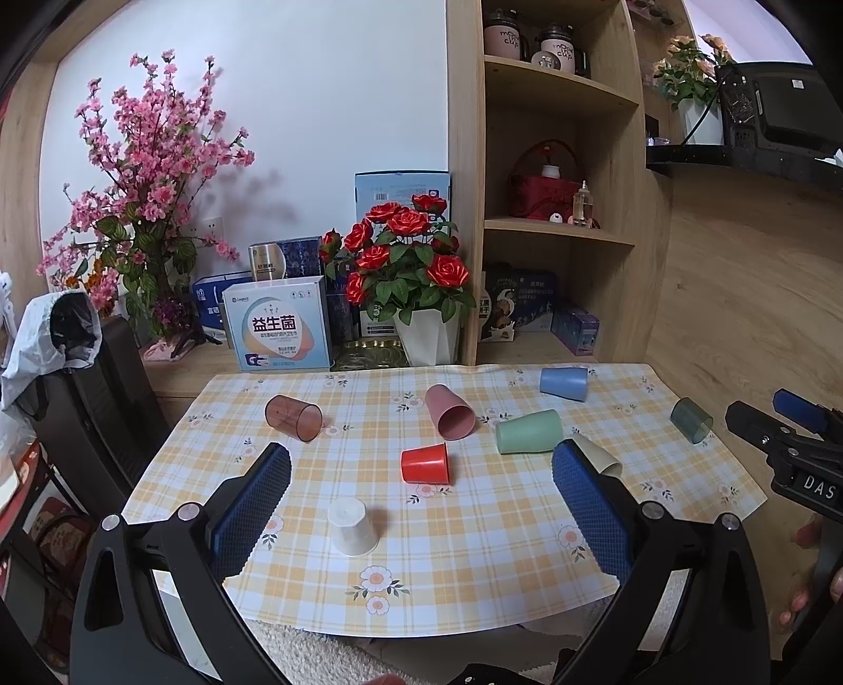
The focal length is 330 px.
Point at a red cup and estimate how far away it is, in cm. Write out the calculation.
Location: (425, 464)
Edge pixels: (422, 446), (426, 484)
Span in the image = √((426 − 422)² + (484 − 446)²) = 38 px
True span ≈ 5.6 cm
Depth = focal length × true span / span in the image = 330 × 5.6 / 38 = 48.6 cm
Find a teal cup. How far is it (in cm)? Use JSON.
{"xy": [692, 420], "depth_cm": 48.7}
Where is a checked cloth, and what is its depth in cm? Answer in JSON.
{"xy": [474, 580], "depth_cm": 32.0}
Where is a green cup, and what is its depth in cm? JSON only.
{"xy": [528, 432], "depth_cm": 49.7}
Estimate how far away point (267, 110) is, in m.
0.750
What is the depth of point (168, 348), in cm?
90.7
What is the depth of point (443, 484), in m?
0.468
